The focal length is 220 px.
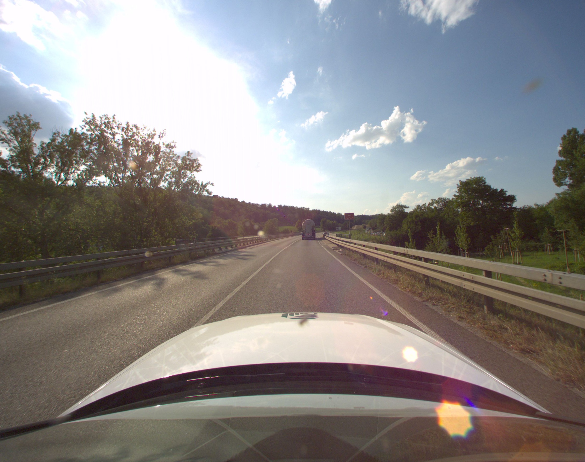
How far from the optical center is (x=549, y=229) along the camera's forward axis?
39.2m

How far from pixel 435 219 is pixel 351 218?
1313 inches

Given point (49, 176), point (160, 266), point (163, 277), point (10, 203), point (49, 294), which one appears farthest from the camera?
point (49, 176)

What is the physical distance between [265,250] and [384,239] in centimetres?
3608

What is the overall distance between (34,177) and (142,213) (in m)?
12.3

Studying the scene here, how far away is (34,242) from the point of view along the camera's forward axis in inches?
1048

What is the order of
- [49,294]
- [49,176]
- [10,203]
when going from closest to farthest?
1. [49,294]
2. [10,203]
3. [49,176]

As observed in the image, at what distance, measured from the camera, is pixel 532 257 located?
31124 mm

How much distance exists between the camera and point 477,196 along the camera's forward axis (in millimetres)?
52221

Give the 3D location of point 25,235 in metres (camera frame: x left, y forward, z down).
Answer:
(33.31, 26.93, 0.74)

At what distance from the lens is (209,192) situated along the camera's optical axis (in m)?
35.3

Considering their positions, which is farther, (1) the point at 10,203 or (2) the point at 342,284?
(1) the point at 10,203

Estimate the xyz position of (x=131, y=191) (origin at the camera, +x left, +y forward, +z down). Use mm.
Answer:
(20636, 27344, -4717)

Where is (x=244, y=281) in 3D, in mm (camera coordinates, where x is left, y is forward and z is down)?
(1565, 6635, 1552)

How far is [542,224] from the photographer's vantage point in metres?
40.9

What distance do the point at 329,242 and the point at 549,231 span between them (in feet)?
144

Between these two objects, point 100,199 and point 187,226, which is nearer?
point 100,199

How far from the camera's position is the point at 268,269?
8828mm

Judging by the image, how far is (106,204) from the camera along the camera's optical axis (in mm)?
27665

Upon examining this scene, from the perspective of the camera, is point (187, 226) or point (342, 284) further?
point (187, 226)

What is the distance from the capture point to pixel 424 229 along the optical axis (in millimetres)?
50771

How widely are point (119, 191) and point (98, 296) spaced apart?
3151cm

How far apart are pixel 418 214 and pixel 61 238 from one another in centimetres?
5805
